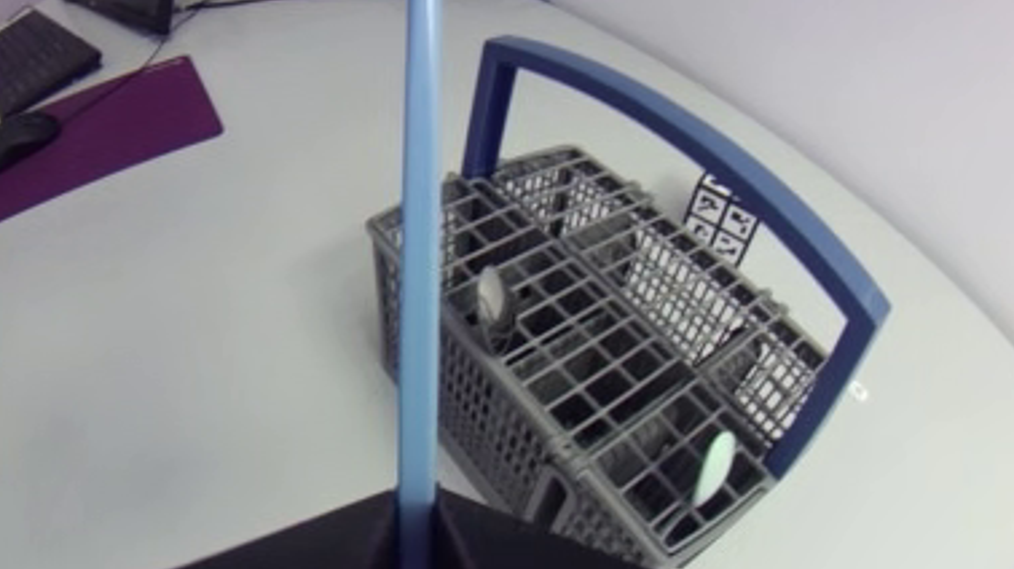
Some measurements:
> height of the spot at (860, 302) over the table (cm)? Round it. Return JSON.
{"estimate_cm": 21}
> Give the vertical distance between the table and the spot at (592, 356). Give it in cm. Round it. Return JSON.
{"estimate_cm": 12}
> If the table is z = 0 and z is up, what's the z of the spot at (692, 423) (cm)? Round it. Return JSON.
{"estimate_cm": 12}
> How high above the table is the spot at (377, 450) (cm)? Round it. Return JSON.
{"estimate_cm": 0}
